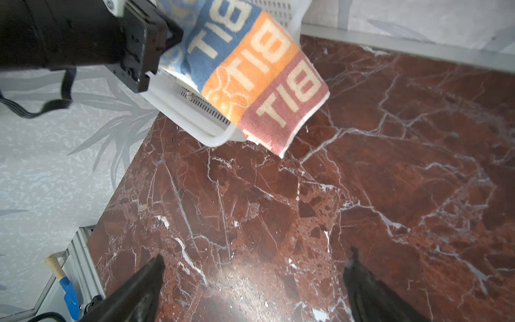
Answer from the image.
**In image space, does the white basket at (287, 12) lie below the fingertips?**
No.

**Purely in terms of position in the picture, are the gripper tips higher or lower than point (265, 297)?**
In the picture, the gripper tips appear higher than point (265, 297).

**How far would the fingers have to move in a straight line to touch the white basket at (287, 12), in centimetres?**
The separation between the fingertips and the white basket at (287, 12) measures 35.9 cm.

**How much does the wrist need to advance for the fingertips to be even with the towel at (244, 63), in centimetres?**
The forward offset of the towel at (244, 63) from the gripper's fingertips along the tool axis is 18.6 cm.

